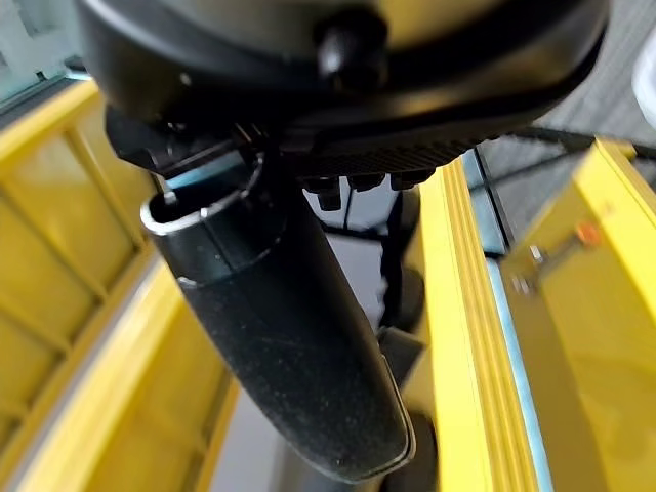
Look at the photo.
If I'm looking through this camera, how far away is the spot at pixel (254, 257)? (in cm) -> 5.3 cm from the camera.
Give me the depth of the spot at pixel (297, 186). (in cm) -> That's 6.1 cm.
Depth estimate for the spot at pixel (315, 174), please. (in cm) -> Roughly 7.7 cm from the viewpoint.
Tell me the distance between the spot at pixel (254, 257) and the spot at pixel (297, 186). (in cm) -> 1.7 cm or so.
